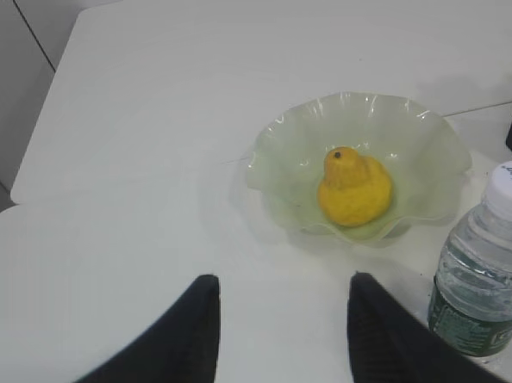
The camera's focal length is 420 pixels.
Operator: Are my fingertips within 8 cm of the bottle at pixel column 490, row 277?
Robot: no
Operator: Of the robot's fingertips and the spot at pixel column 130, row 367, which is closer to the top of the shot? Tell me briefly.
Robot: The robot's fingertips are nearer the top of the shot than the spot at pixel column 130, row 367.
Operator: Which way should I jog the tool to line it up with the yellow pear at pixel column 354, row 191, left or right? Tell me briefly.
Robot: Hmm, right.
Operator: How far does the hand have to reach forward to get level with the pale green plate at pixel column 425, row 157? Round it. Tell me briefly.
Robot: That'd be 34 cm.
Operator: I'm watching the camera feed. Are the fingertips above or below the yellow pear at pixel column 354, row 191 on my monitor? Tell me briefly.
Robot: The fingertips appear below the yellow pear at pixel column 354, row 191 in the picture.
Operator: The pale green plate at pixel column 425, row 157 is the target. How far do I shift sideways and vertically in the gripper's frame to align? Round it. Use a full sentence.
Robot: The gripper should go 16 cm to the right and 6 cm down.
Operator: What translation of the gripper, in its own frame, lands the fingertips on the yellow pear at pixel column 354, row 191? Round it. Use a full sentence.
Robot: It's 7 cm to the right, 7 cm down and 27 cm forward in the gripper's frame.
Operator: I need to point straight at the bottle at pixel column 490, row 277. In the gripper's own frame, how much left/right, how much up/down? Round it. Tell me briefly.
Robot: It's 12 cm to the right and 6 cm down.
